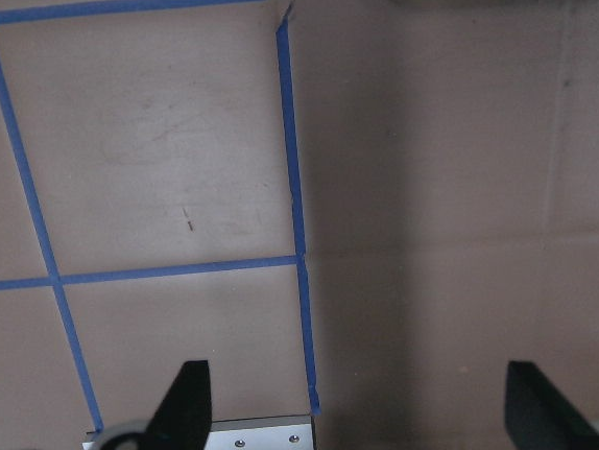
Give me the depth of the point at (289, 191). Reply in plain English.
The point at (289, 191) lies at roughly 456 millimeters from the camera.
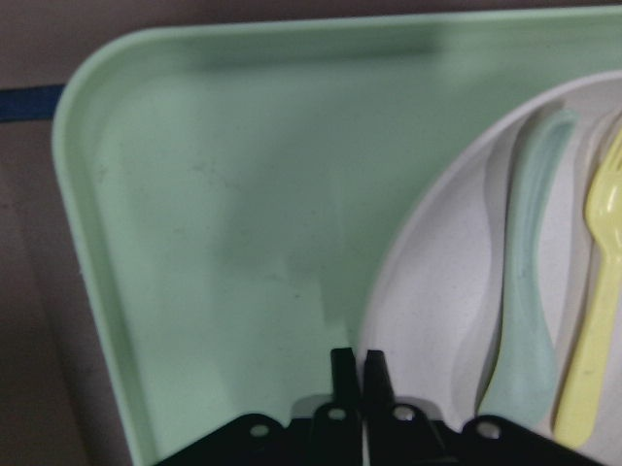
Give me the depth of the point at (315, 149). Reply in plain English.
The point at (315, 149) lies at roughly 175 millimeters from the camera.
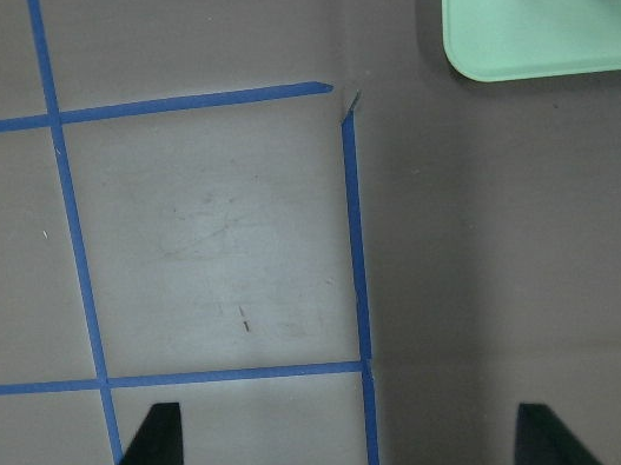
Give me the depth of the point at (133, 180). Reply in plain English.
The point at (133, 180) lies at roughly 463 millimeters from the camera.
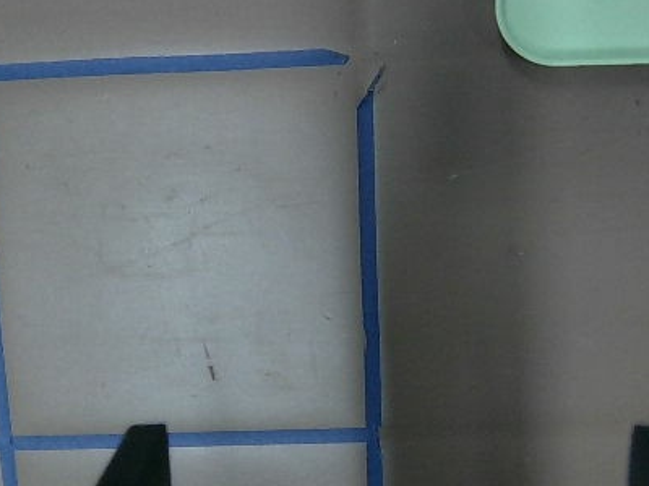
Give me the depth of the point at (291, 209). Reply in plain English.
The point at (291, 209) lies at roughly 468 millimeters from the camera.
